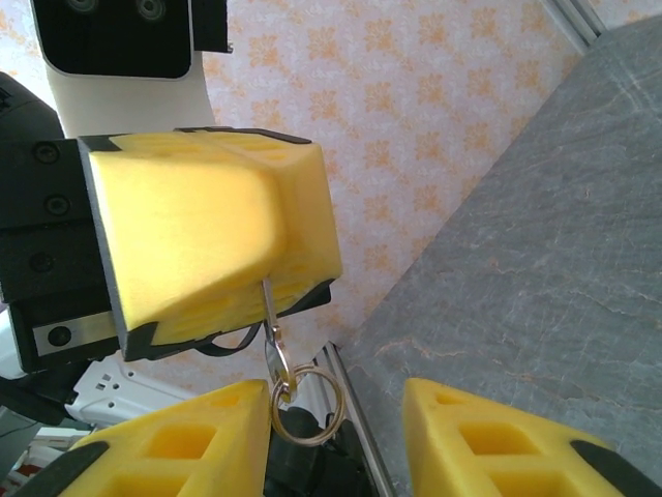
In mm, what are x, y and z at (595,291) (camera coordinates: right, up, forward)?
(253, -45, 389)

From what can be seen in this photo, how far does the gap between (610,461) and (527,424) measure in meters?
0.013

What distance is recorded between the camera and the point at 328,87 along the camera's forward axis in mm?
661

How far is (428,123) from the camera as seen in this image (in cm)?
70.8

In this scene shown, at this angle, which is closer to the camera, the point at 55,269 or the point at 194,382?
the point at 55,269

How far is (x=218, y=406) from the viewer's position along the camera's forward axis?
0.077 meters

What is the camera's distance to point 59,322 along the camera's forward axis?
12.0 cm

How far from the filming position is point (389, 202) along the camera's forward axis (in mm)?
730

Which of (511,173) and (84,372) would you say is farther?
(511,173)

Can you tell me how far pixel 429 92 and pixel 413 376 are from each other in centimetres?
47.0

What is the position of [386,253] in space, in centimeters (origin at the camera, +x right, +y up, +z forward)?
(9.5, -1.5, 75.3)

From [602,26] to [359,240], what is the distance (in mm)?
555

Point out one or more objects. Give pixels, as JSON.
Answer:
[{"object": "thin metal key", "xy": [271, 324]}, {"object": "split ring", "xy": [307, 407]}]

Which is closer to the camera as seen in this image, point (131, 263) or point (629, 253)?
point (131, 263)

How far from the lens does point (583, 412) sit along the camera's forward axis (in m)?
0.330

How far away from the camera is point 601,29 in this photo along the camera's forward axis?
689 mm

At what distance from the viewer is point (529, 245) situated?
50.0cm

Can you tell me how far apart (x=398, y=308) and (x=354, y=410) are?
0.563 ft
